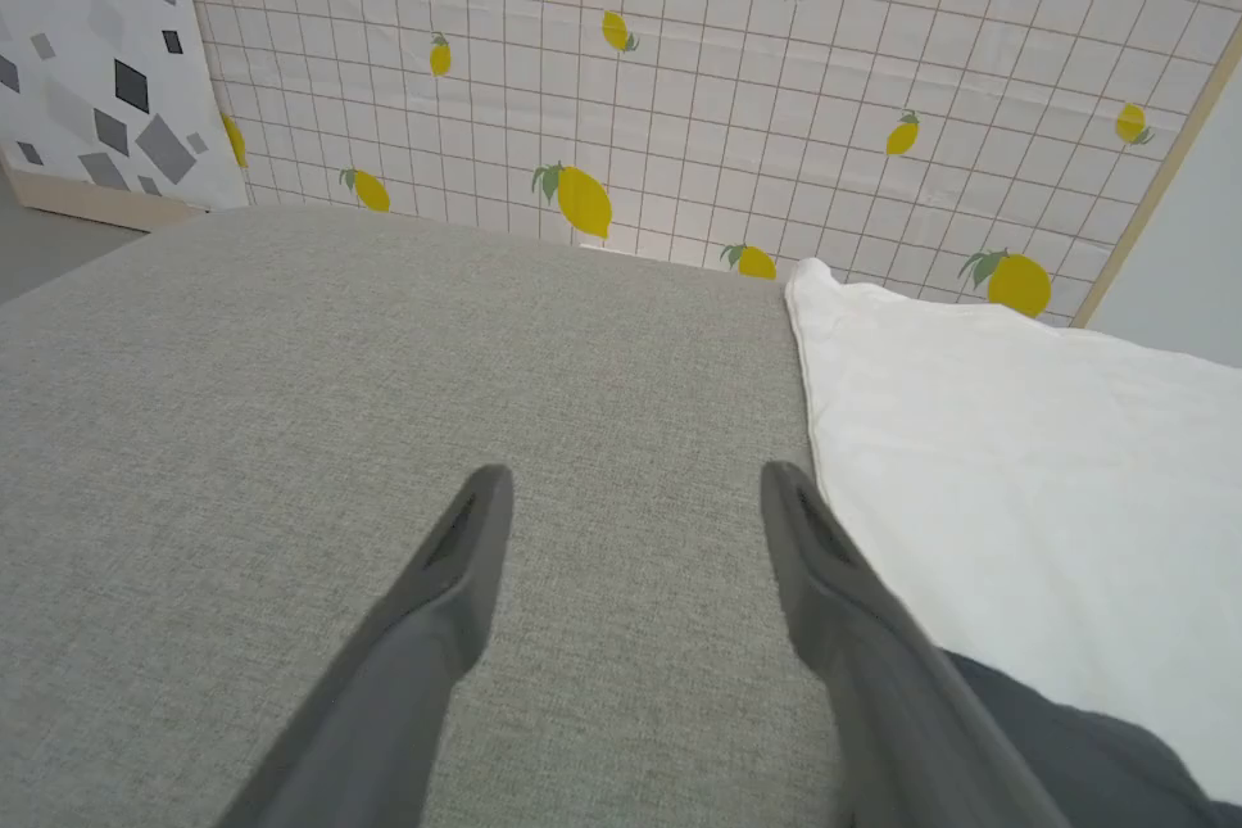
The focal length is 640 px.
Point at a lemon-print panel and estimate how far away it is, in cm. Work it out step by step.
Location: (756, 130)
Edge pixels: (249, 161), (1164, 161)
Span in pixels = 1164 − 249 = 915 px
Real span ≈ 114.6 cm
Depth = focal length × real span ÷ span in pixels = 640 × 114.6 ÷ 915 = 80.2 cm
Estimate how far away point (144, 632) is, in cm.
16.5
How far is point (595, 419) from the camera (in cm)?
24.5
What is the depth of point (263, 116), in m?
0.87
